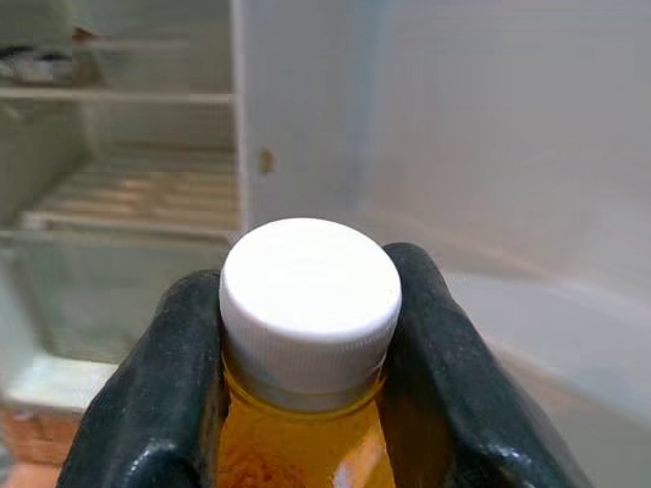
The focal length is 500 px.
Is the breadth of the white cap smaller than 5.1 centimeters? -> yep
